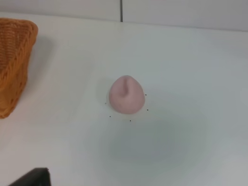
Question: Would the peach at [126, 94] remain out ahead of the end effector after it moves 20 cm forward?
Answer: yep

Question: In which direction and by how much should the end effector translate sideways to align with the peach at [126, 94]? Measure in centimeters.
Answer: It comes to 3.4 cm left.

Question: Is the basket at [14, 62] leftward or rightward of the gripper?
Answer: I'm going with left.

